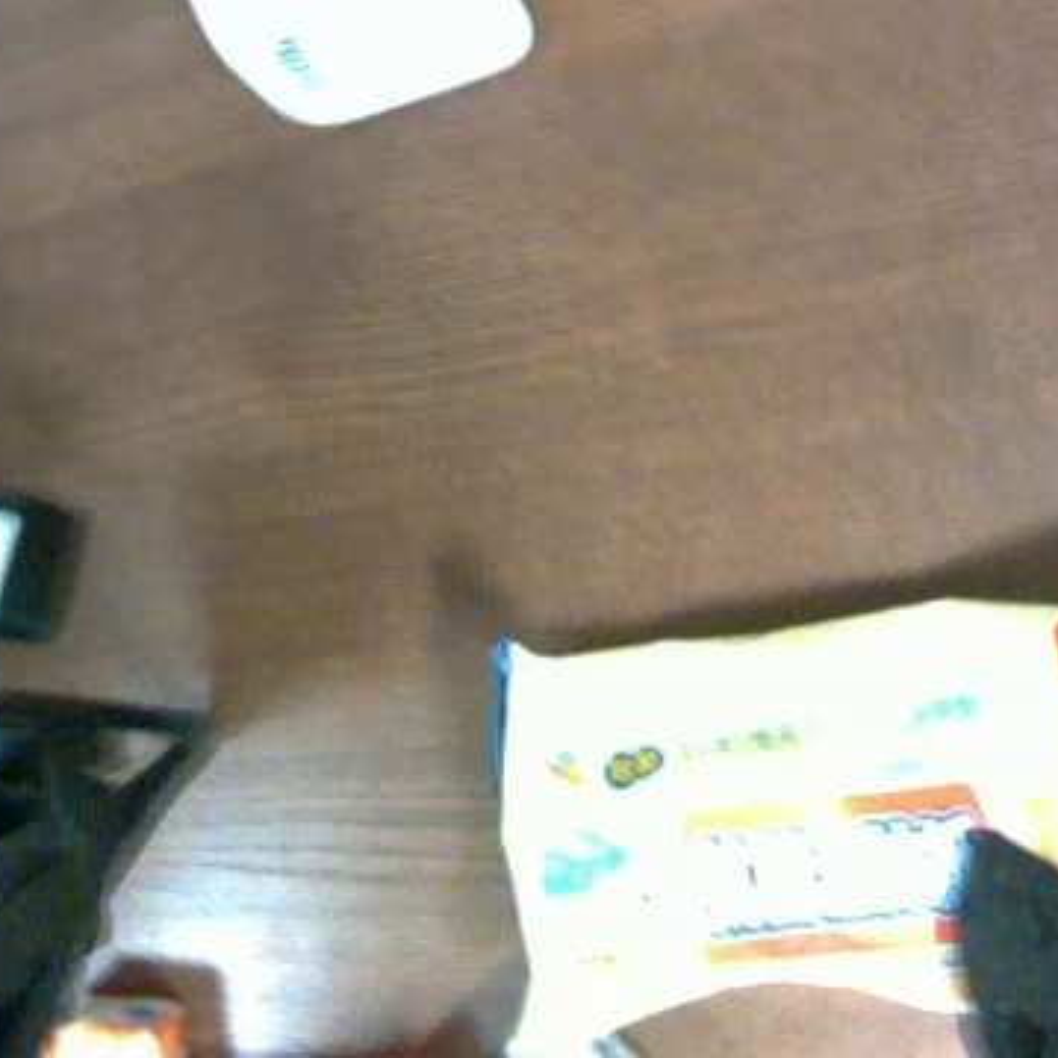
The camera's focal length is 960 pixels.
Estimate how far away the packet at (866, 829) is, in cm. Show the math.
Real size ≈ 12.1 cm
Endpoints: (839, 618), (888, 998)
Apparent size = √((888 - 839)² + (998 - 618)²) = 383 px
Distance = focal length · real size / apparent size = 960 · 12.1 / 383 = 30.3 cm
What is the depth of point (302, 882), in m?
0.36
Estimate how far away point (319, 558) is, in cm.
35.0
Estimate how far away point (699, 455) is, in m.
0.31
